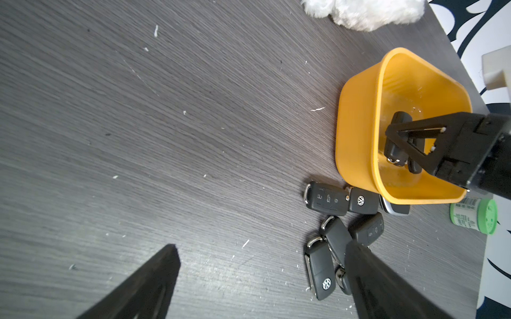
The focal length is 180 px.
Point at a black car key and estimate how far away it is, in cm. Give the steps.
Pixel: (318, 257)
Edges: (307, 270), (333, 265)
Apparent span = √((333 − 307)² + (270 − 265)²) = 26 px
Physical span ≈ 3.4 cm
Depth = focal length × physical span / apparent span = 180 × 3.4 / 26 = 23.5 cm
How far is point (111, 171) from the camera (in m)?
0.143
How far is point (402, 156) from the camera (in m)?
0.276
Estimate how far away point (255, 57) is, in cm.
19.7
